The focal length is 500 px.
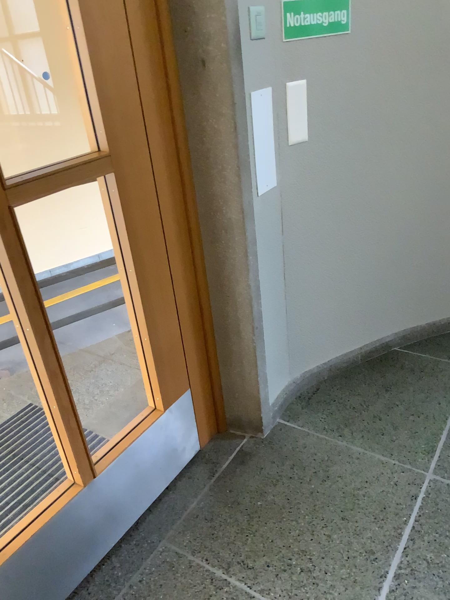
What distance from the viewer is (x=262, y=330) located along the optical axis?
1880mm

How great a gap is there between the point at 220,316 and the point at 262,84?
0.81 meters

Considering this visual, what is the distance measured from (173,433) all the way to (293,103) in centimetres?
127

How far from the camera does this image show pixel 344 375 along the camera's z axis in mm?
2342

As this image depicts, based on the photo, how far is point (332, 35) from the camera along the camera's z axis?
5.69 feet

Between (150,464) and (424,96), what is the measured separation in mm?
1785

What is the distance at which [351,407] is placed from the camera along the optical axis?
214cm

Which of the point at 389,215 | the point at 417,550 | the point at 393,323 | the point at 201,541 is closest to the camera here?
the point at 417,550

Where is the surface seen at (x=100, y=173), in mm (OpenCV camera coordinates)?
(-335, -326, 1353)

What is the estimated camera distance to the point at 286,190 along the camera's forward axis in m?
1.85

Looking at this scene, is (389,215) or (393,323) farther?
(393,323)

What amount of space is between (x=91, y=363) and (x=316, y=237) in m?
1.39

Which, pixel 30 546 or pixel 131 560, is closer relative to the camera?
pixel 30 546

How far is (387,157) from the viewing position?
6.76 feet

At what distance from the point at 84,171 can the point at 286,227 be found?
0.87 m

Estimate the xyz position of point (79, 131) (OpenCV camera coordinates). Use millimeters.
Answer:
(-389, -437, 1340)

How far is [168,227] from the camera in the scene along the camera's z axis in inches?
63.2

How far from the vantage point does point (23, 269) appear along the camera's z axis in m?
1.21

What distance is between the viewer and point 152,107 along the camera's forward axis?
1447mm

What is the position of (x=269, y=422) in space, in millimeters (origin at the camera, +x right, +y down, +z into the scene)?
(187, 527, 2043)

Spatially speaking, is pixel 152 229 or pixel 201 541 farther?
pixel 201 541

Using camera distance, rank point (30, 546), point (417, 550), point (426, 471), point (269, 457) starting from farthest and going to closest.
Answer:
point (269, 457)
point (426, 471)
point (417, 550)
point (30, 546)

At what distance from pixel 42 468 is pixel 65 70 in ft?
5.01
